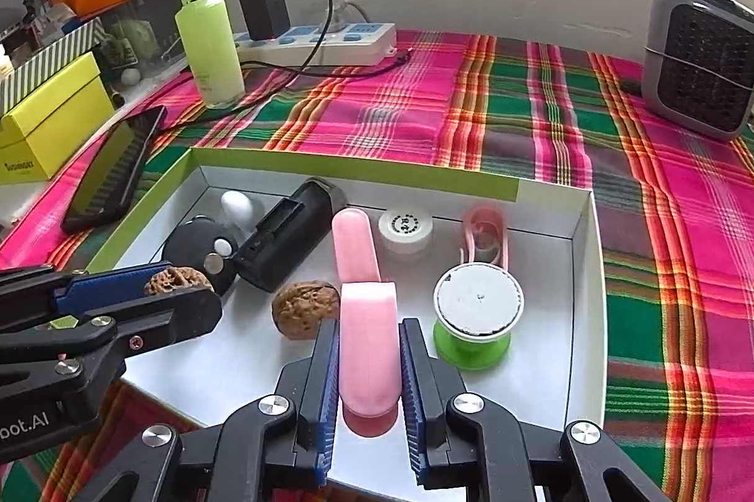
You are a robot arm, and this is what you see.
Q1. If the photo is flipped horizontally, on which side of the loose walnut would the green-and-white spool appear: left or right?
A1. left

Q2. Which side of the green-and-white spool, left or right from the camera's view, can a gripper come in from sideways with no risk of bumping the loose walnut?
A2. right

